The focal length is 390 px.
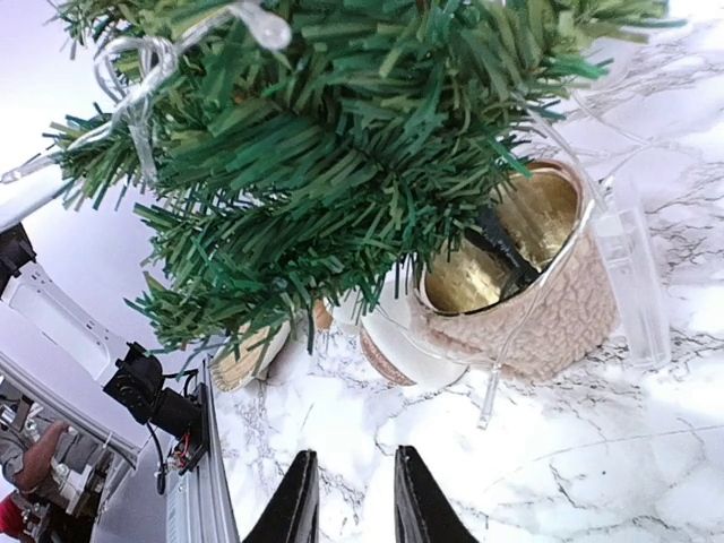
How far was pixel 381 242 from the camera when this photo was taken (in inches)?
5.02

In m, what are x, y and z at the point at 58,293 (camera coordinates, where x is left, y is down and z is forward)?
(0.406, 0.035, 0.432)

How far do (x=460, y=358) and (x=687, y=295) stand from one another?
0.12 meters

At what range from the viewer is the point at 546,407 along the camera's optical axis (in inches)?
6.46

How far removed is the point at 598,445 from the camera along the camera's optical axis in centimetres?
13.1

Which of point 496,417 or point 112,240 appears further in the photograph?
point 112,240

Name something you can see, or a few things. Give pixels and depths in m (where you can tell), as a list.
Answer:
- clear light string (134,82)
- tree (339,147): 0.096 m

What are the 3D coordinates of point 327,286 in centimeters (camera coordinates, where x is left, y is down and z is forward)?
(0.8, 0.6, 13.0)

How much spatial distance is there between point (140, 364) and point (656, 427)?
562 millimetres

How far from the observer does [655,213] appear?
17.4cm

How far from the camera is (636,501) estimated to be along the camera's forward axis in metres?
0.10

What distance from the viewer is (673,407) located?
0.11m

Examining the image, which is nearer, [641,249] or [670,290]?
[641,249]

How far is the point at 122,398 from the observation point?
0.45m

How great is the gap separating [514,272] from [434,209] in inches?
3.02

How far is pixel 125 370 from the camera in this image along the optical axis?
450mm

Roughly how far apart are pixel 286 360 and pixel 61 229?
545 millimetres

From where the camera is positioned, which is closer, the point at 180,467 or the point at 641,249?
the point at 641,249
